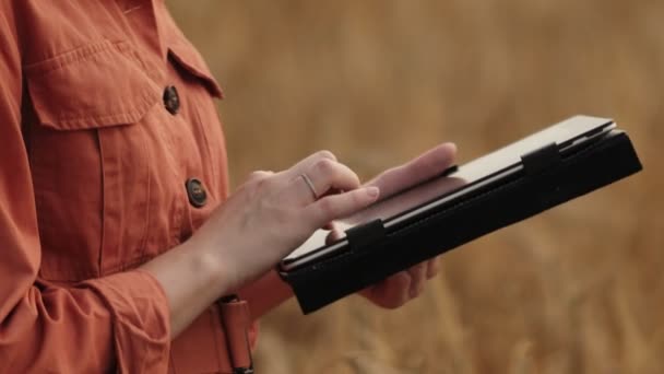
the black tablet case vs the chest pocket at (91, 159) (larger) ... the black tablet case
